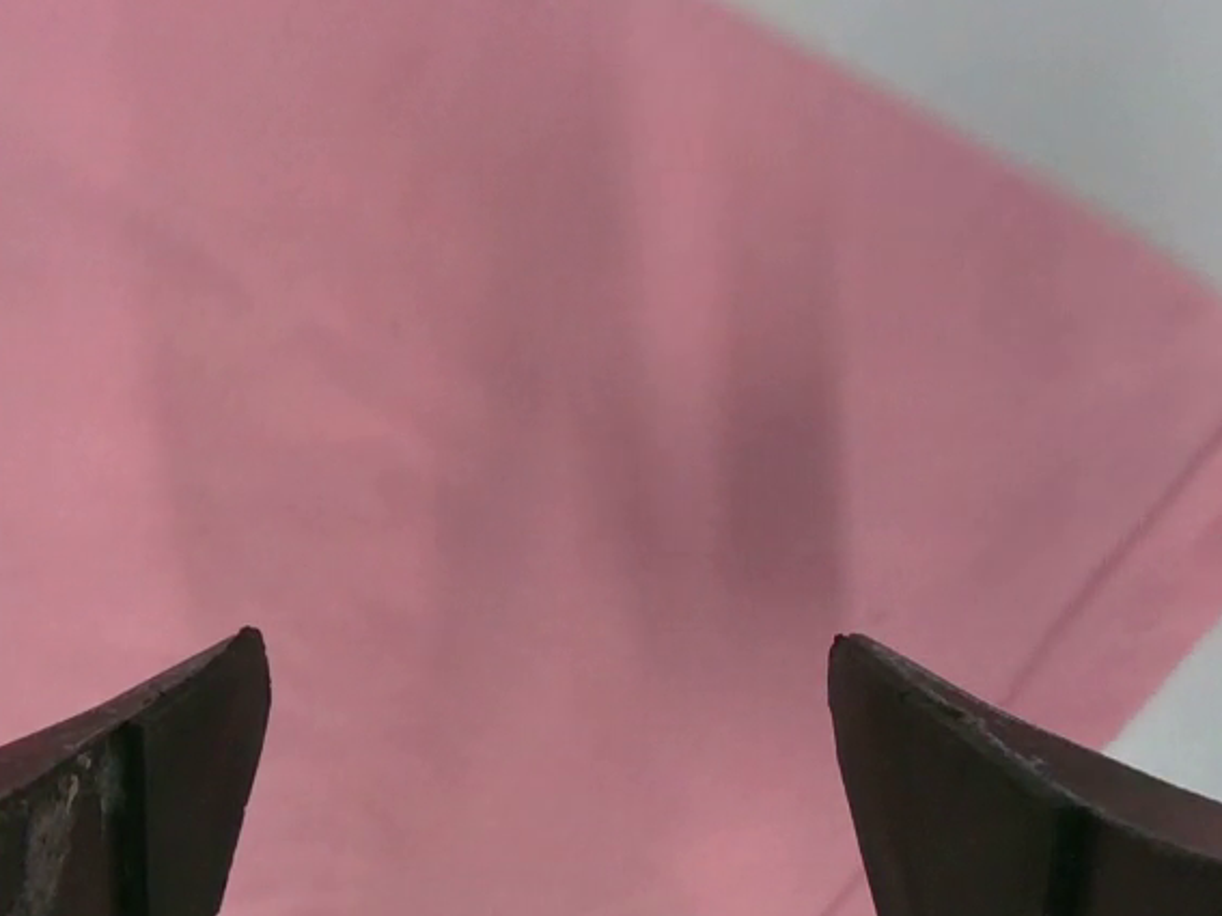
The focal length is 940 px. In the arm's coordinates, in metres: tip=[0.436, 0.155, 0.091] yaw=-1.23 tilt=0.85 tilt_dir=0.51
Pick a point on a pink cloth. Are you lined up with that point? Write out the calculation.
Pink cloth: at (485, 339)
Going straight down, the gripper lands at: (606, 604)
Offset right in the image ≈ -0.026 m
Offset up in the image ≈ 0.060 m
Image right, in the arm's axes = (cos(yaw), sin(yaw)) = (cos(-1.23), sin(-1.23)) = (0.334, -0.942)
Image up, in the arm's axes = (-sin(yaw), cos(yaw)) = (0.942, 0.334)
Move = offset right × image right + offset up × image up = -0.026 × (0.334, -0.942) + 0.060 × (0.942, 0.334) = (0.048, 0.045) m
Target = tip + move = (0.436, 0.155) + (0.048, 0.045) = (0.484, 0.200) m
Distance to move = √(0.048² + 0.045²) = 0.066 m
Lined up (within 0.02 m)? 0.066 ≥ 0.02, so no
